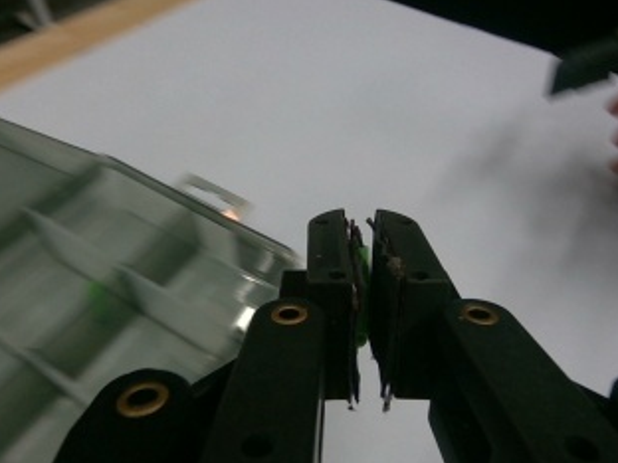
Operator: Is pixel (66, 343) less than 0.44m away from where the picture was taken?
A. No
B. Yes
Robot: B
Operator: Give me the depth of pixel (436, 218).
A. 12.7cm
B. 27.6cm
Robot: B
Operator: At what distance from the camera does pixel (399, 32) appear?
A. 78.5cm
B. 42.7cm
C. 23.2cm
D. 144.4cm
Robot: B
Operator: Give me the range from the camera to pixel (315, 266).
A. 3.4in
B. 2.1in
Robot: A
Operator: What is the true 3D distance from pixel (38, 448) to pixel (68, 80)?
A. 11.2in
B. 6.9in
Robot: A
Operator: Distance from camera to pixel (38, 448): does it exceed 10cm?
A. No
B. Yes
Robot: B
